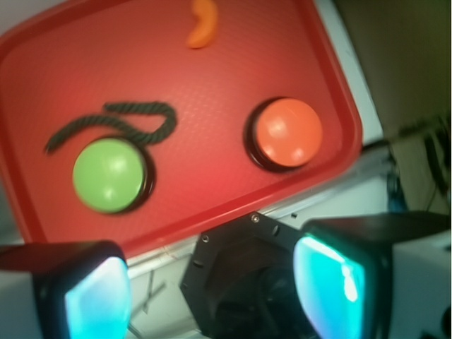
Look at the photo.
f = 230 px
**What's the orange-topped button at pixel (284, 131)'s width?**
7.9 cm

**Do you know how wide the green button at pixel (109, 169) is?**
7.3 cm

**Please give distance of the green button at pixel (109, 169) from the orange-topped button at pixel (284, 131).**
18.1 cm

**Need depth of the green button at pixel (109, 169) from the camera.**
22.4 cm

